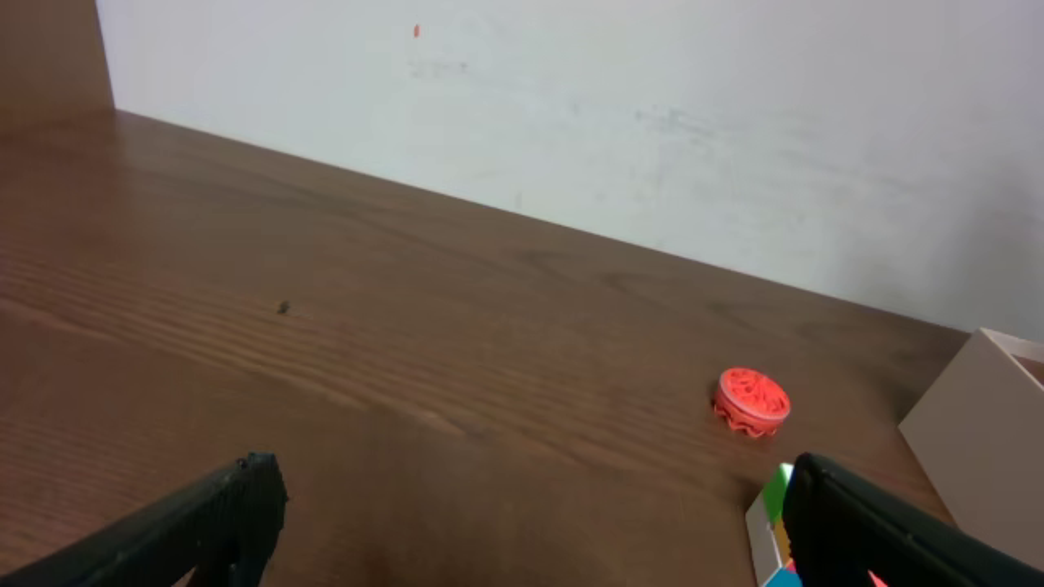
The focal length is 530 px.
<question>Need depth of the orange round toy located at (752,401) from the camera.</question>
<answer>37.7cm</answer>
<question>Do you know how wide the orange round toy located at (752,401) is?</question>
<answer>5.0cm</answer>
